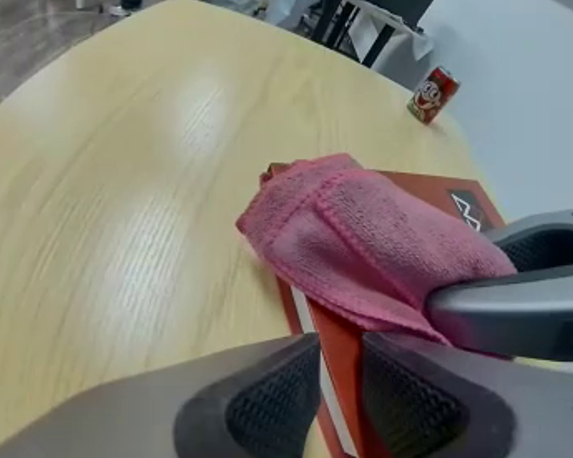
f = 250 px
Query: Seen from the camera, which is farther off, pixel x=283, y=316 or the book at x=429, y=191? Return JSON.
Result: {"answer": "book at x=429, y=191"}
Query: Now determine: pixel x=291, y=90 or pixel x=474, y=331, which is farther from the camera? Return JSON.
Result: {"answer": "pixel x=291, y=90"}
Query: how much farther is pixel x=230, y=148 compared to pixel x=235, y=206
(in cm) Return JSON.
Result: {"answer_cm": 2.5}
